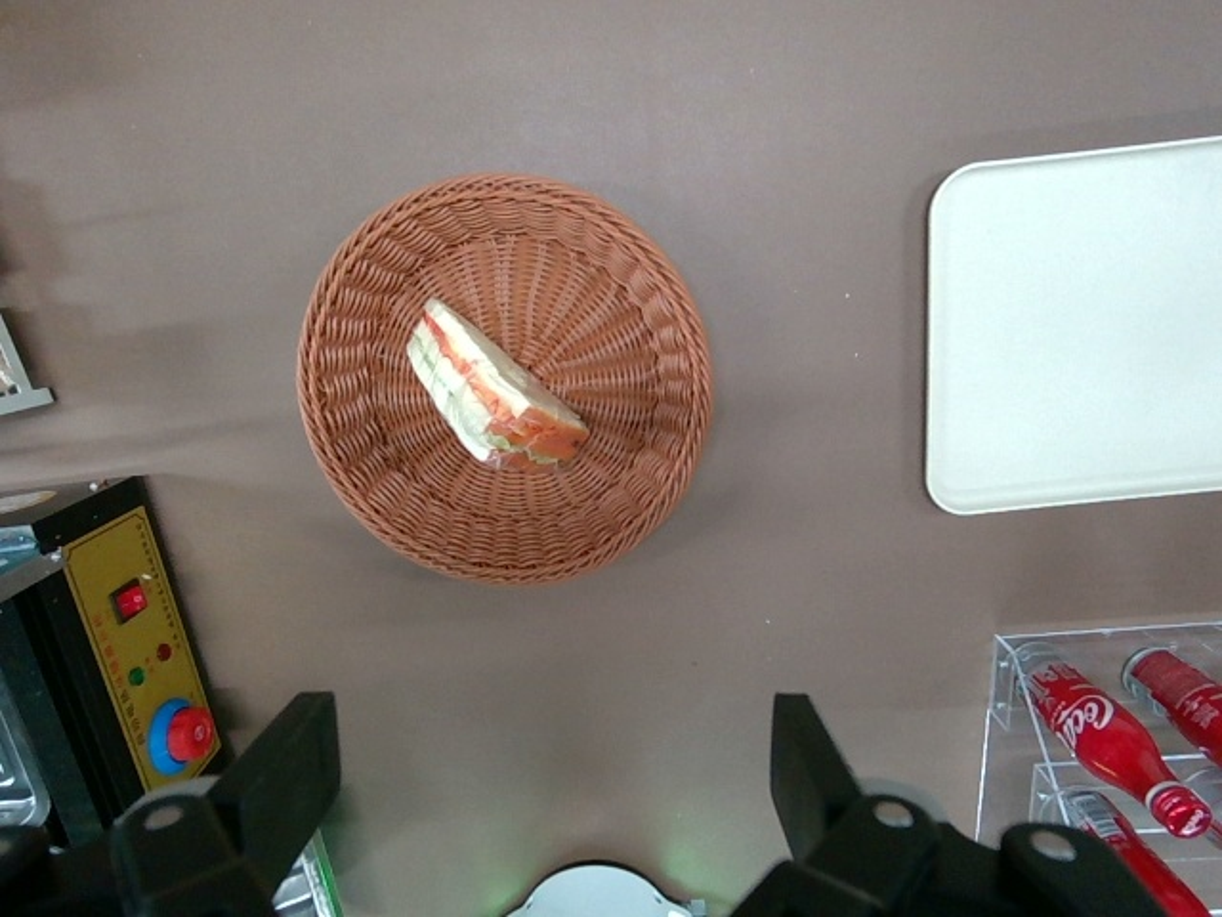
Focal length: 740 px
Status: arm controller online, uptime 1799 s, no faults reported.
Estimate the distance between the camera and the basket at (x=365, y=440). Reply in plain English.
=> Close to 563 mm.
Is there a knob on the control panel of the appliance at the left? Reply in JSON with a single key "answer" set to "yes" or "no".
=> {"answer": "yes"}
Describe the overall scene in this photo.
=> The view looks down on a plain brownish-grey surface with a round woven basket holding a wrapped sandwich. A white tray and a clear rack of red Coca-Cola bottles are on the right, and a black appliance with a yellow control panel is on the left. Two black gripper fingers reach in from the bottom edge.
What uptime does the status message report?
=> 1799 s
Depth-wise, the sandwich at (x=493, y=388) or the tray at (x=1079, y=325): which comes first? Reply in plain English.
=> The sandwich is closest.
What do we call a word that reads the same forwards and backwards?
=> A word that reads the same in both directions is called a palindrome.
